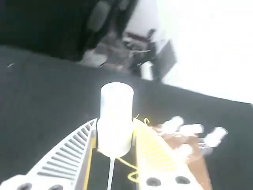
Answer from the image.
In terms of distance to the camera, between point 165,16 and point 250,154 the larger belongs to point 165,16.
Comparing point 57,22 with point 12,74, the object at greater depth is point 57,22.
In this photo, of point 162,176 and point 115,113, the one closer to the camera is point 162,176.
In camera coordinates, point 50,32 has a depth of 28.4 inches.
